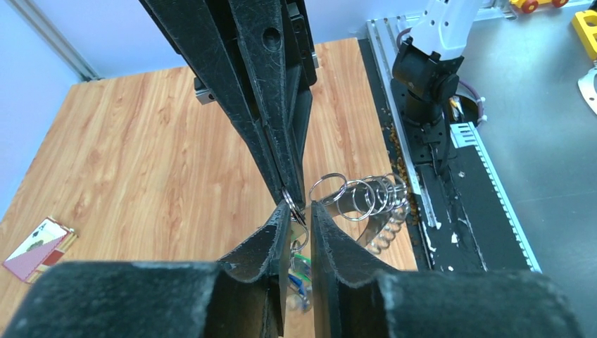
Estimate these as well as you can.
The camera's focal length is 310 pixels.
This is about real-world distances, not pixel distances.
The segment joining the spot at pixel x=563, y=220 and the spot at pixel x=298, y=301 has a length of 37.9 centimetres.
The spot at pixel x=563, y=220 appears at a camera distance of 41.4 centimetres.
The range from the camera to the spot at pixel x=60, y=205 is 55.1 centimetres.
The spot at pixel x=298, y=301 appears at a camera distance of 40.8 centimetres.
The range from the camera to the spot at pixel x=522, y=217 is 42.5 centimetres.
